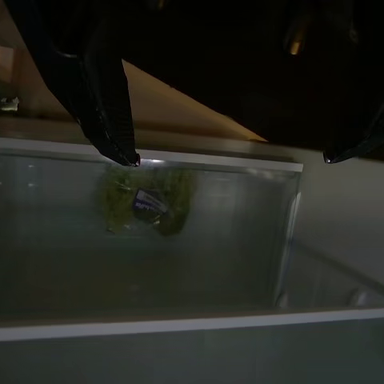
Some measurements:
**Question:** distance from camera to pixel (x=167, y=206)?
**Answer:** 0.563 m.

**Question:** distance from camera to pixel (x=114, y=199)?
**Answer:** 0.542 m.

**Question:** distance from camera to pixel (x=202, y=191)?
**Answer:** 0.570 m.

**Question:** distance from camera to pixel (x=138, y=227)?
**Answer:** 0.559 m.

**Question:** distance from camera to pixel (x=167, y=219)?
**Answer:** 0.568 m.

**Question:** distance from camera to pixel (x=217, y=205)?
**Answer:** 0.582 m.

